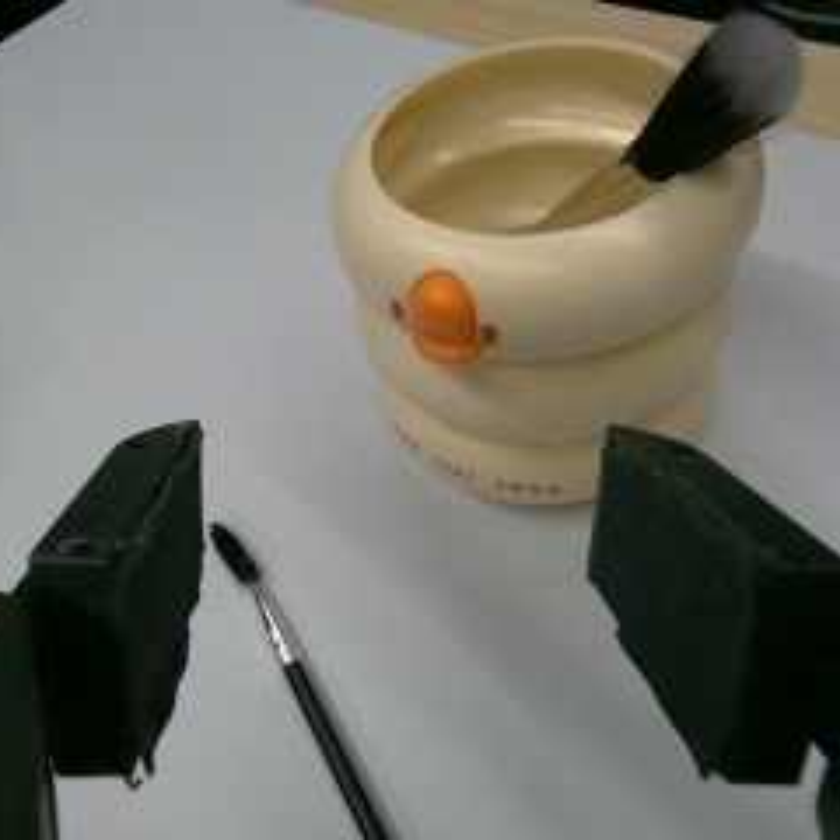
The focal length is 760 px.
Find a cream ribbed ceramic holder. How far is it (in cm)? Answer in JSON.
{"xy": [544, 334], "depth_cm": 16.3}
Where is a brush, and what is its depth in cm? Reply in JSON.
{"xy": [736, 89], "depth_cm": 13.8}
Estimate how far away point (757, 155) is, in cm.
16.6
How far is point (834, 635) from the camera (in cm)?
6.9
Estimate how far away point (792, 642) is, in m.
0.069
